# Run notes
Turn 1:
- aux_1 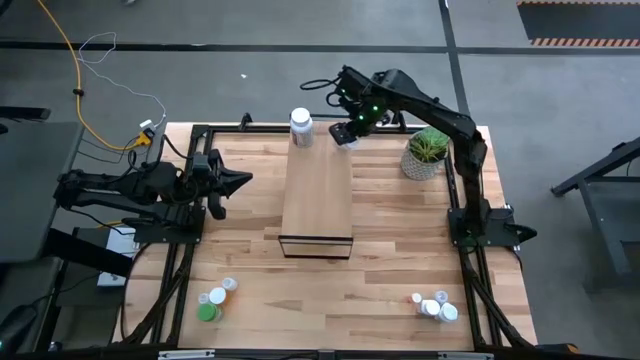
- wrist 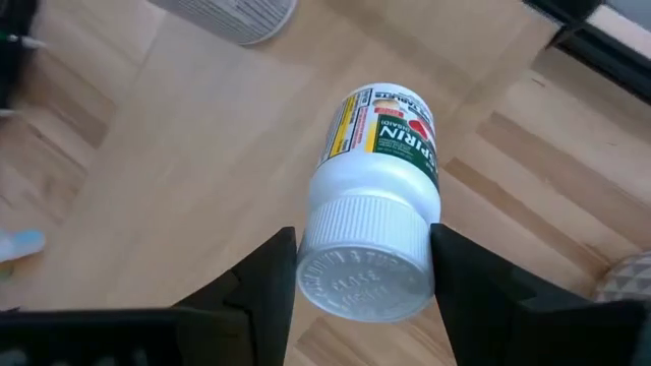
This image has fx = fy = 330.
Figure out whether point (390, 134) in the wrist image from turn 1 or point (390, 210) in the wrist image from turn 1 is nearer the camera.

point (390, 210) in the wrist image from turn 1

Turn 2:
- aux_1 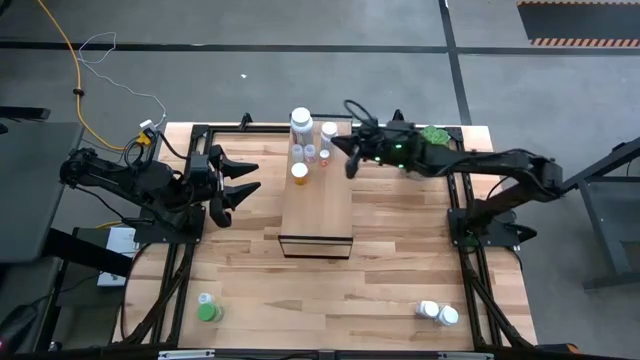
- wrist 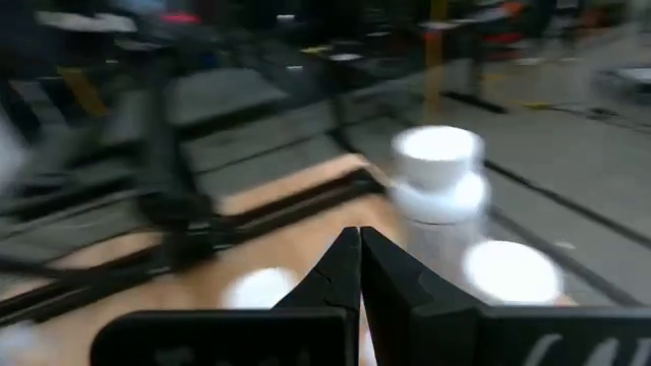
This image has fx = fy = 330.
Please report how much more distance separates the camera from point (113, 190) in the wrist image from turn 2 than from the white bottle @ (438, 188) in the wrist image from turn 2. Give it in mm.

607 millimetres

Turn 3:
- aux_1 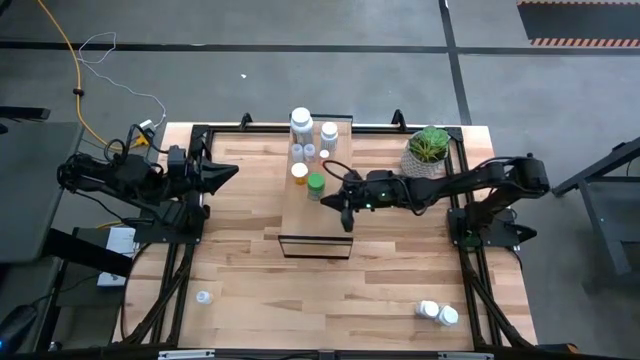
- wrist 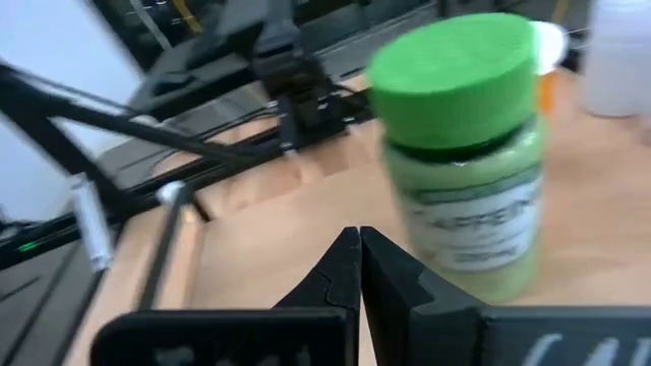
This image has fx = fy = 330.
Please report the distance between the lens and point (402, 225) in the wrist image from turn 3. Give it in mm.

171 millimetres

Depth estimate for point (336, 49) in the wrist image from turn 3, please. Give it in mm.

3280 millimetres

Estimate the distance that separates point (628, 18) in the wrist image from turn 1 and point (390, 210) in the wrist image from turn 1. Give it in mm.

304 millimetres

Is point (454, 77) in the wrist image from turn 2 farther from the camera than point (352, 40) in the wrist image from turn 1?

yes

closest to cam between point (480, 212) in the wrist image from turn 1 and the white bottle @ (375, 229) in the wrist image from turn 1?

the white bottle @ (375, 229) in the wrist image from turn 1

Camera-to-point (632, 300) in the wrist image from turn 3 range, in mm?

113 millimetres

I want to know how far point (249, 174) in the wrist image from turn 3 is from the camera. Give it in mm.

536 millimetres

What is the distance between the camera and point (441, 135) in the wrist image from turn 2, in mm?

228 millimetres

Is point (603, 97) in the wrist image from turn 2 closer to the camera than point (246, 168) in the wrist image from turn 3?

no

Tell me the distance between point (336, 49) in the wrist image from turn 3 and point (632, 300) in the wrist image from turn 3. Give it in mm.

3452 millimetres

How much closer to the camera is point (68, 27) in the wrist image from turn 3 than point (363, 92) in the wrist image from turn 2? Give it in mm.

1182 millimetres

